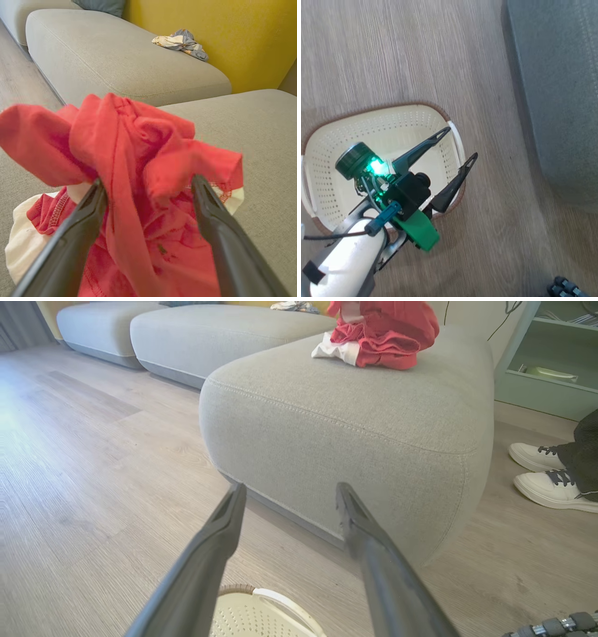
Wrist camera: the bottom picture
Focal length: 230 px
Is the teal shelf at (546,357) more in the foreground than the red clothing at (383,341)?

No

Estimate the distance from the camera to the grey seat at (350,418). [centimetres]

Estimated at 33.1 centimetres.

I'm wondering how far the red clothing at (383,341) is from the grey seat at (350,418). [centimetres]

About 15.9 centimetres, straight-line.

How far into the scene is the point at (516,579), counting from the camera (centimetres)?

Approximately 49.4 centimetres.

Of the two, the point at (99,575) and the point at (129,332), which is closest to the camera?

The point at (99,575) is nearer the lens.

